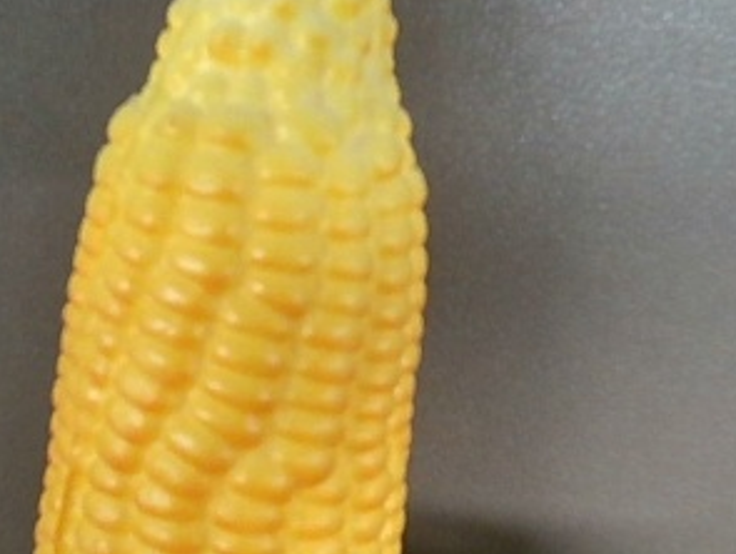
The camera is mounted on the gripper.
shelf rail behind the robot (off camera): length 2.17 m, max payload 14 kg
Q: For this image, determine the depth of the corn at x=225, y=440.
A: 0.101 m.
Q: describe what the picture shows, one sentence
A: A yellow ear of corn, paler toward the top, against a plain dark grey surface.
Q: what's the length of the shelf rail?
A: The shelf rail is 2.17 m long.
Q: Depth-wise, the point at x=674, y=290 or the point at x=265, y=315: which comes first?
A: The point at x=265, y=315.
Q: What is the distance between the corn at x=225, y=440 and the point at x=310, y=550, measured point to point?
A: 0.017 m.
Q: Please estimate how far the point at x=360, y=76 lies from the point at x=674, y=290.
A: 0.061 m.
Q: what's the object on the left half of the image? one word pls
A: Corn
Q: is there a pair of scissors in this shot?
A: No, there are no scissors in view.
